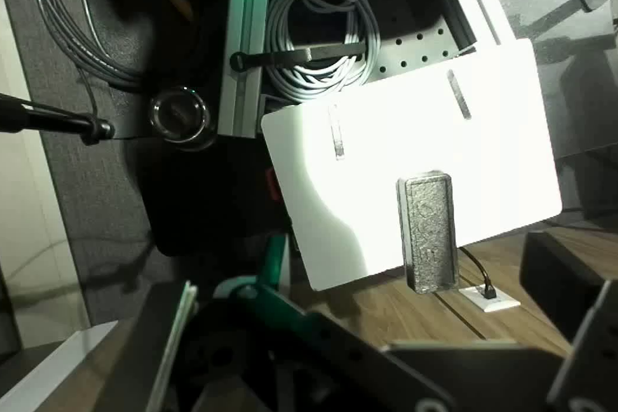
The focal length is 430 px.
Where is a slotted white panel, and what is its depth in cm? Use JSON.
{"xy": [507, 176], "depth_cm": 47.5}
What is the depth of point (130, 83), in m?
0.47
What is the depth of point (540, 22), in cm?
52.7
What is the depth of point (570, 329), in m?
0.13
